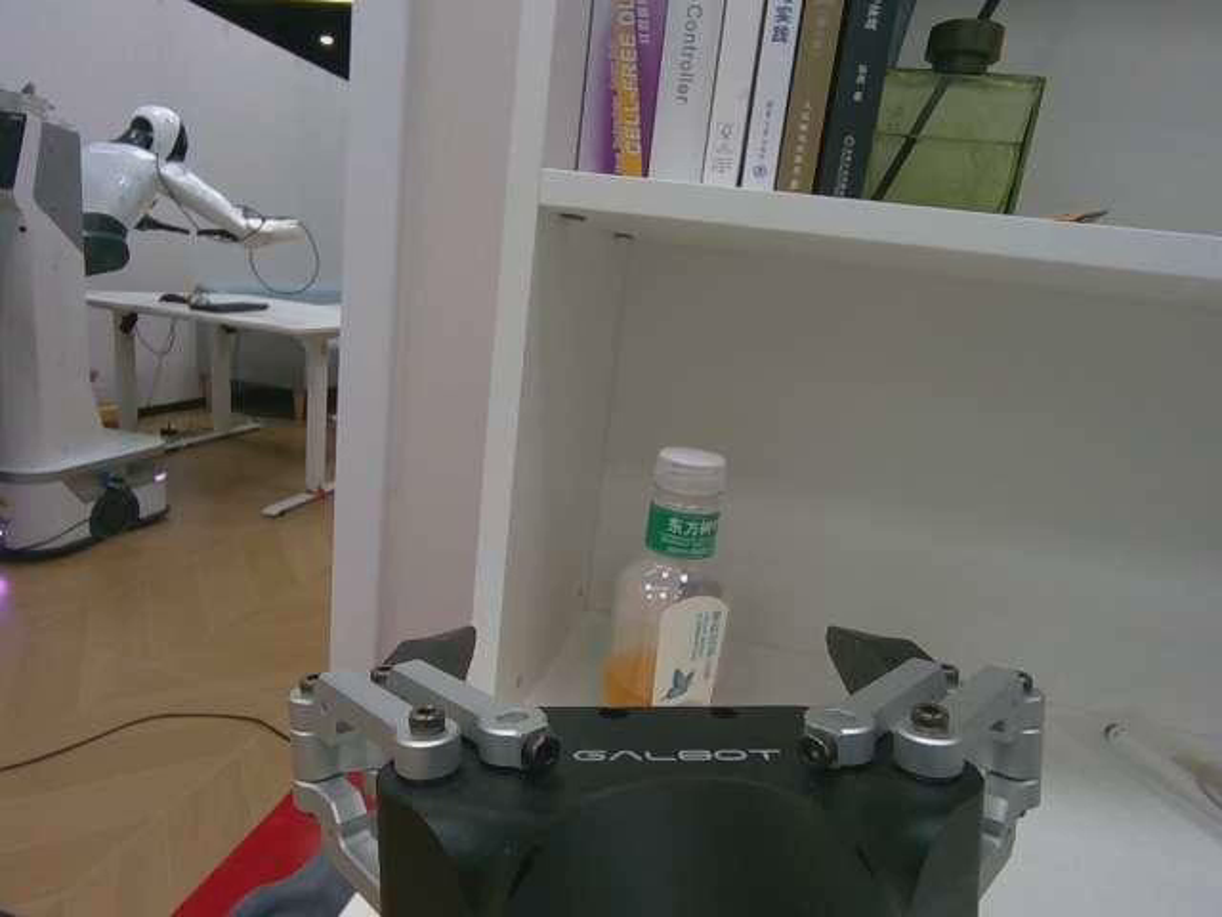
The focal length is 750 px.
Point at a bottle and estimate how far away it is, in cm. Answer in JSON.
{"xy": [673, 612], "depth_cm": 42.3}
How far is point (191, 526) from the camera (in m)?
2.69
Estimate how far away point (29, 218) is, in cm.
207.8
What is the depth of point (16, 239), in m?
2.08
